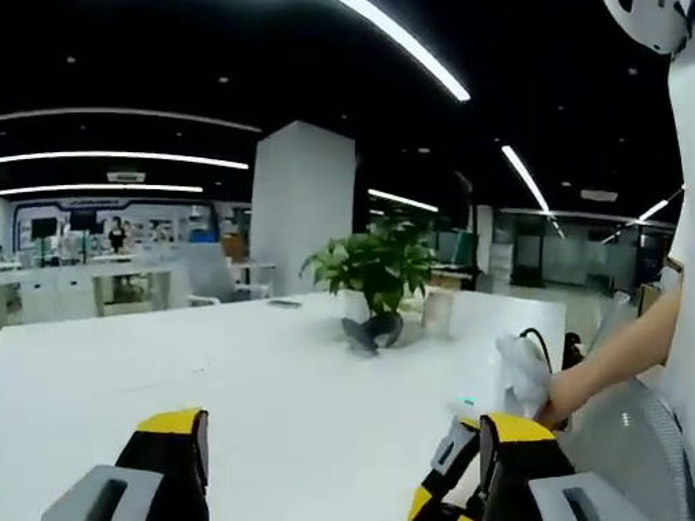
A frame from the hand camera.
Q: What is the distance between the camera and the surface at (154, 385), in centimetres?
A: That's 41.9cm.
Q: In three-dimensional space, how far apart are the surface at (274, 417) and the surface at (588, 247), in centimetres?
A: I get 546.4cm.
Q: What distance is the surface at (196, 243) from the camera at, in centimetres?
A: It's about 194.6cm away.
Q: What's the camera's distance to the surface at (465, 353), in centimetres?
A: The camera is 68.8cm from the surface at (465, 353).
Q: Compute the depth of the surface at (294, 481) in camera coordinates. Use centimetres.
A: It's 26.1cm away.
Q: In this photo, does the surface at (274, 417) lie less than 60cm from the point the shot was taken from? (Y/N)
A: Y
